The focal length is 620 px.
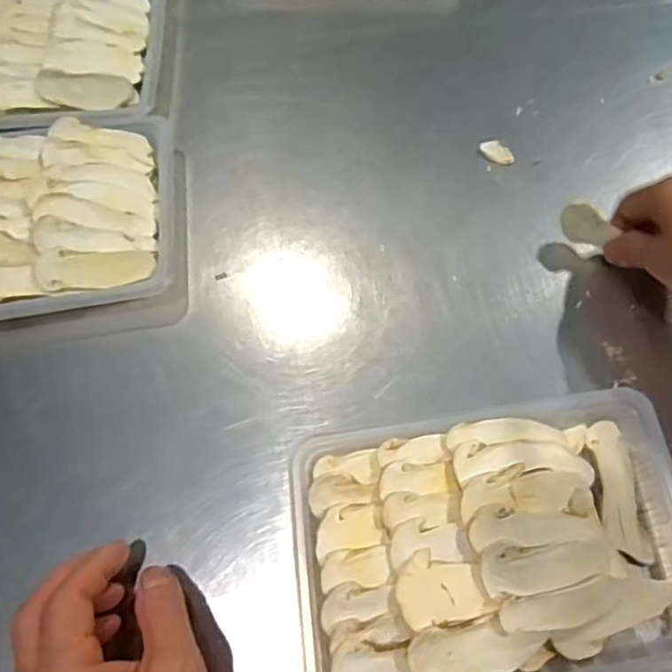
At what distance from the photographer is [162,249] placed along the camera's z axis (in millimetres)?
423

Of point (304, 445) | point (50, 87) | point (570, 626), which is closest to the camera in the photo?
point (570, 626)

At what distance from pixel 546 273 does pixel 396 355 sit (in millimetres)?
117

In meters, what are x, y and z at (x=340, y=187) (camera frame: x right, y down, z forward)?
(0.006, -0.108, 0.450)

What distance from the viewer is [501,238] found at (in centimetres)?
41.8

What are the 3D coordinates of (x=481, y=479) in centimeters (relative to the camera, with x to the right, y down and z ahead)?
(7.9, 7.6, 32.0)

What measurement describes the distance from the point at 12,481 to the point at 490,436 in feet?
0.909

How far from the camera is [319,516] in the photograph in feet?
1.096

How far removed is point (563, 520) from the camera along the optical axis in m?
0.315

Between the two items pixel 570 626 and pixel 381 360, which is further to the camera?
pixel 381 360

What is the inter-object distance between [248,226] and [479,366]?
0.186m

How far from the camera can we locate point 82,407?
40.3cm

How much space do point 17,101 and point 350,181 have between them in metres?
0.246

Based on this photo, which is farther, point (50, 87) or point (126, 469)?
point (50, 87)

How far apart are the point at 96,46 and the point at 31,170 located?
11.7 cm

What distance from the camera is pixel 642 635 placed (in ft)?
0.997

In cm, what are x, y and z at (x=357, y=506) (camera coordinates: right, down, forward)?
(1.4, 9.2, 33.4)

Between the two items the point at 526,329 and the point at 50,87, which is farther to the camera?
the point at 50,87

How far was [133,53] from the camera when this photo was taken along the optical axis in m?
0.493

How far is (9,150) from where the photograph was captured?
1.503 ft

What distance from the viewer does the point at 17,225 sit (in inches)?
16.85

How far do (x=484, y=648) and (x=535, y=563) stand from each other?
0.156 feet

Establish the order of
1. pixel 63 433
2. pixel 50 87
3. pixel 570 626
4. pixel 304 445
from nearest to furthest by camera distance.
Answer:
pixel 570 626
pixel 304 445
pixel 63 433
pixel 50 87
